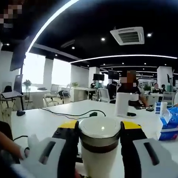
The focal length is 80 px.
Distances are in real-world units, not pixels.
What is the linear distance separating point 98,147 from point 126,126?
4.4 cm

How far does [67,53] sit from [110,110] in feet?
15.039

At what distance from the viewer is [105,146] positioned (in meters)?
0.074

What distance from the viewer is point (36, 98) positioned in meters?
2.318

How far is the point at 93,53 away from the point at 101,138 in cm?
490.9

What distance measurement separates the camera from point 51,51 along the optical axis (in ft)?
12.707

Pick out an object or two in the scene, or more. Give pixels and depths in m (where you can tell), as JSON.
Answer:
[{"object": "black cable", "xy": [77, 115]}, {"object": "white container", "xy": [124, 104], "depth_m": 0.622}, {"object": "white table", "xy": [46, 124], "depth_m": 0.430}, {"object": "blue tissue pack", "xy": [172, 124]}, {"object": "lid", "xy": [100, 130], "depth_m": 0.082}]

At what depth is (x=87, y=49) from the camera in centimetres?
395.5

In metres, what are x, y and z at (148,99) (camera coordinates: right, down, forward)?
(2.160, 0.405, 2.267)

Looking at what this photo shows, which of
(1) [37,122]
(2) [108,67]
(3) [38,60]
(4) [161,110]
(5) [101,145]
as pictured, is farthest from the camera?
(2) [108,67]

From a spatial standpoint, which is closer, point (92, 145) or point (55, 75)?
point (92, 145)

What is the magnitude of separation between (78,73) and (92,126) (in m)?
6.376

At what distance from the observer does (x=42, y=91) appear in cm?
207.8

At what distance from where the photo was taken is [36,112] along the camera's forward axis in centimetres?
57.0

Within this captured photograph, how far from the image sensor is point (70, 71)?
601.9 centimetres

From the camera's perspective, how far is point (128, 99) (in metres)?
0.603

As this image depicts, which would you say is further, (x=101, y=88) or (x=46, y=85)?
(x=46, y=85)

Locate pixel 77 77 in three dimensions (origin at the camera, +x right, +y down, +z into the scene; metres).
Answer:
(-0.943, -0.928, 6.182)
